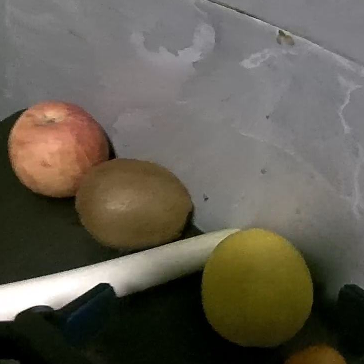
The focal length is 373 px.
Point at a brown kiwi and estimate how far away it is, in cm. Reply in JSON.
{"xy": [133, 202], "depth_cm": 19.3}
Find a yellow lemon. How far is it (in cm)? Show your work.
Location: (256, 287)
Opposite edges: (255, 346), (259, 228)
Apparent size = √((259 − 255)² + (346 − 228)²) = 118 px
Actual size ≈ 5.7 cm
Depth = focal length × actual size / apparent size = 373 × 5.7 / 118 = 18.0 cm
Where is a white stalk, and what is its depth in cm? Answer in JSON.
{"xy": [38, 292], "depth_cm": 17.1}
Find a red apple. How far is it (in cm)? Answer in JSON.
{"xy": [57, 148], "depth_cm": 20.4}
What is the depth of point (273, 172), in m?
0.177
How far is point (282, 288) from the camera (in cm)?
16.6
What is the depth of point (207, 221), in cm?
23.5
